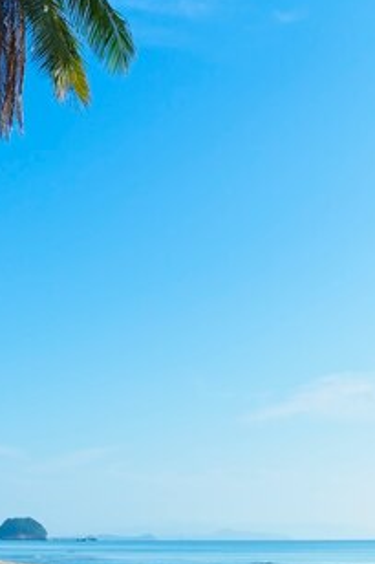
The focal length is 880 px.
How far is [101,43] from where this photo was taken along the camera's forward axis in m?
15.7

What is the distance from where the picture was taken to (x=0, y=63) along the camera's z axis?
50.2 feet

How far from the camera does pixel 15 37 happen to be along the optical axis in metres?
15.3

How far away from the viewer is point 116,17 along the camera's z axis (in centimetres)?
1580

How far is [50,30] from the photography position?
49.7 ft
